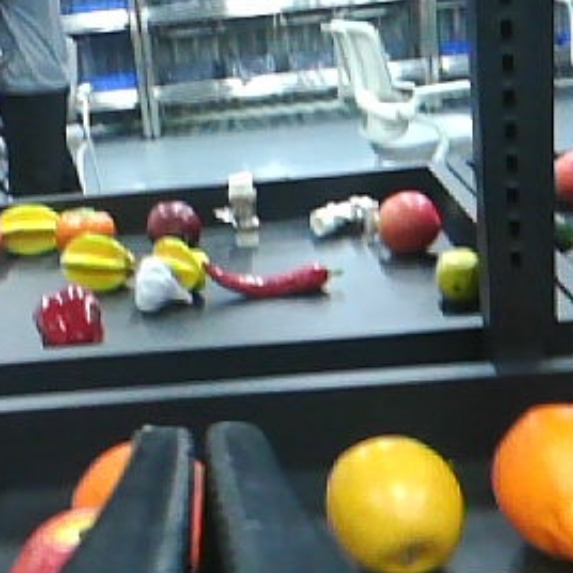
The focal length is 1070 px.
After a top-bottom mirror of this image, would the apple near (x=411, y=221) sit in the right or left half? Right.
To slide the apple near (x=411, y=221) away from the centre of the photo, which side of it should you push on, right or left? Left.
